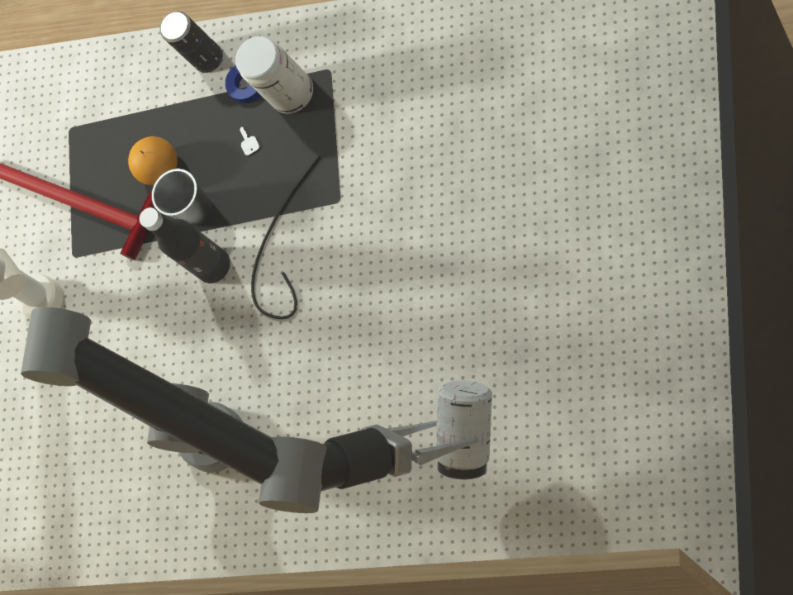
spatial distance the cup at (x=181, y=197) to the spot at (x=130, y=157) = 10 cm
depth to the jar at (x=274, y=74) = 338 cm
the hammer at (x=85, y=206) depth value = 356 cm
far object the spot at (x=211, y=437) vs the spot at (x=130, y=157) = the spot at (x=130, y=157)
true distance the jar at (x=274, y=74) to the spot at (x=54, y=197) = 46 cm
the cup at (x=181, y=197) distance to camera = 351 cm
